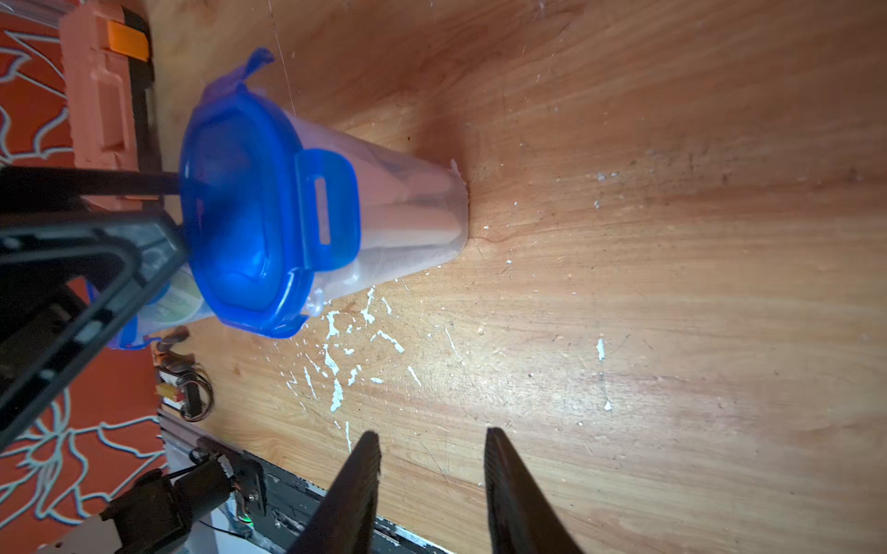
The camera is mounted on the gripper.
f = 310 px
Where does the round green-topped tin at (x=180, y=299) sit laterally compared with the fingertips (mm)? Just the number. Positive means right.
-196
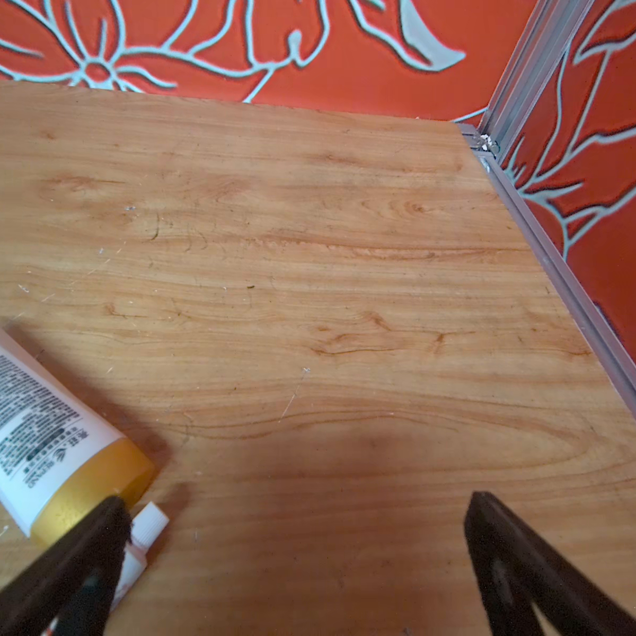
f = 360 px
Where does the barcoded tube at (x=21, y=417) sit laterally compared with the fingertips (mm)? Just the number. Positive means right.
-114
